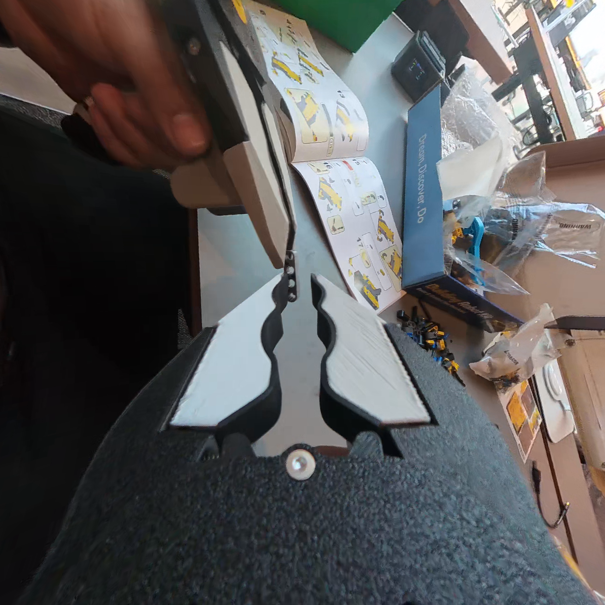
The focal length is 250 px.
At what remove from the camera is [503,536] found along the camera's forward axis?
0.140 feet

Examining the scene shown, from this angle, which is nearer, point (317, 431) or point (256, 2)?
point (317, 431)

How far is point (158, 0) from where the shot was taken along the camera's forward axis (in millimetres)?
112

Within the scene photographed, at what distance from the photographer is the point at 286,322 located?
220mm

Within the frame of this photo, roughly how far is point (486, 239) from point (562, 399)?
16.48 inches

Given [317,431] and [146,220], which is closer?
[317,431]

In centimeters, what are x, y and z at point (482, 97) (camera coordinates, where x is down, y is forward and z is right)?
(-30.5, 37.8, 26.9)

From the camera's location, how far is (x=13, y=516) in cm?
17.1

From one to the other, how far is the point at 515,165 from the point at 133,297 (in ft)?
1.386

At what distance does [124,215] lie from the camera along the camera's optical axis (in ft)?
0.893

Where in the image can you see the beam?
(290, 278)

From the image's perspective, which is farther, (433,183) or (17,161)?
(433,183)

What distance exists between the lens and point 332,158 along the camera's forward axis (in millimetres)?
294

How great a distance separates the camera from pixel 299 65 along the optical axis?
0.273 metres

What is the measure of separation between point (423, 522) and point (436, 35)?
61.8cm

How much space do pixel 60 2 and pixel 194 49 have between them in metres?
0.066

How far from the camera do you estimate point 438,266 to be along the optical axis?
0.920 feet

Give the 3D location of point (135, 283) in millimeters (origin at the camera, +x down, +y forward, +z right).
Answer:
(-21, 280, -184)
